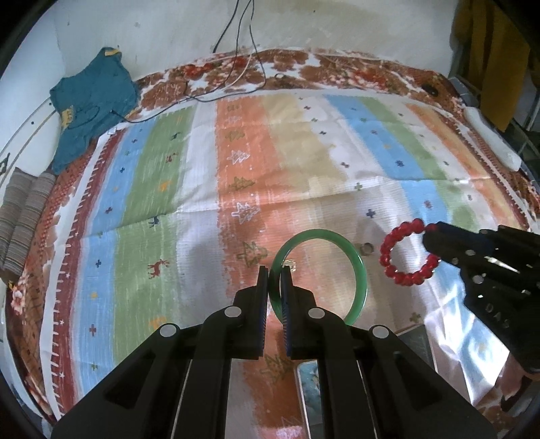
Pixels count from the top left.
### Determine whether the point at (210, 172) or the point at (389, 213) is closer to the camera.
the point at (389, 213)

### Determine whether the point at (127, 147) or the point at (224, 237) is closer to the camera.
the point at (224, 237)

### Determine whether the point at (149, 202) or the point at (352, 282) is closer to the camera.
the point at (352, 282)

